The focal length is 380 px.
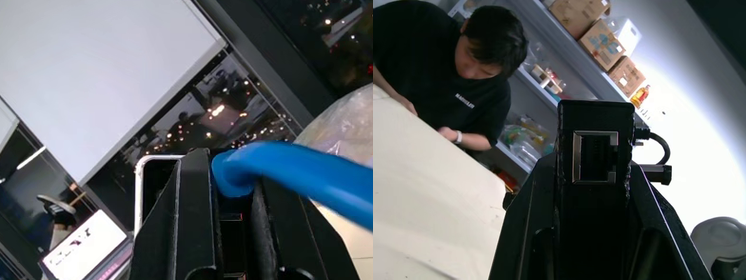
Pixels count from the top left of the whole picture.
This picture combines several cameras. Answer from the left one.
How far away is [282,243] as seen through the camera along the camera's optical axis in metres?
0.06

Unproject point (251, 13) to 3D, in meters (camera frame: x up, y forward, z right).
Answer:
(0.388, 1.145, 0.201)

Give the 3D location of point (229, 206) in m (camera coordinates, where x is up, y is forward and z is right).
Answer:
(-0.014, 0.078, 0.009)

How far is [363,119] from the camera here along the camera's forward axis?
524 millimetres

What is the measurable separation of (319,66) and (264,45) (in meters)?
0.19

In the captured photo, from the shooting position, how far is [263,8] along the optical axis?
3.812ft

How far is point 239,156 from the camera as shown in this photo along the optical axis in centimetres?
6.5

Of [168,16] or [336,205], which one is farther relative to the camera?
[168,16]

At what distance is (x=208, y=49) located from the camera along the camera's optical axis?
1.13 metres

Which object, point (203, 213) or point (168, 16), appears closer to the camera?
point (203, 213)

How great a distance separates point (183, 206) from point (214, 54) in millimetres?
1095

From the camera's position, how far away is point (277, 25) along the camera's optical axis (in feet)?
3.83

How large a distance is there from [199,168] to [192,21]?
3.599 feet

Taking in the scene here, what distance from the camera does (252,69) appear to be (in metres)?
1.13

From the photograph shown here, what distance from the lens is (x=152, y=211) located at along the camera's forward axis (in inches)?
2.76

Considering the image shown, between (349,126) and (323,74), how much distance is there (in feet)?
2.30
